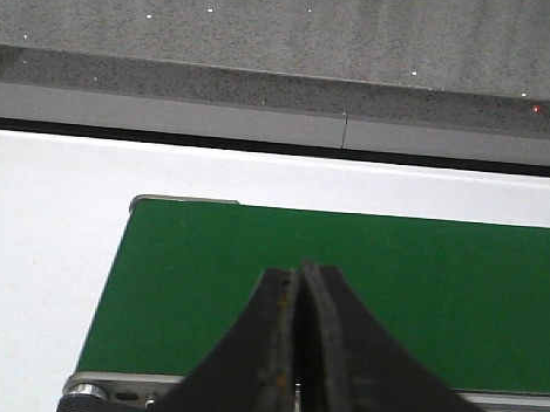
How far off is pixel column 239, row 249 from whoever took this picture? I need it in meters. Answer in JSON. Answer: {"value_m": 0.399}
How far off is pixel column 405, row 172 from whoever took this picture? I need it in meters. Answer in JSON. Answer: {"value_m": 0.612}
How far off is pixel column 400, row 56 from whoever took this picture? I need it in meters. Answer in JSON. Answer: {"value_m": 0.618}
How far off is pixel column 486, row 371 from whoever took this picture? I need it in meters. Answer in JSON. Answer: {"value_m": 0.333}
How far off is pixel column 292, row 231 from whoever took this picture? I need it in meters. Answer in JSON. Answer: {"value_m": 0.418}
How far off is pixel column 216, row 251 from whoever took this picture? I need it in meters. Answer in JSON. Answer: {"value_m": 0.396}
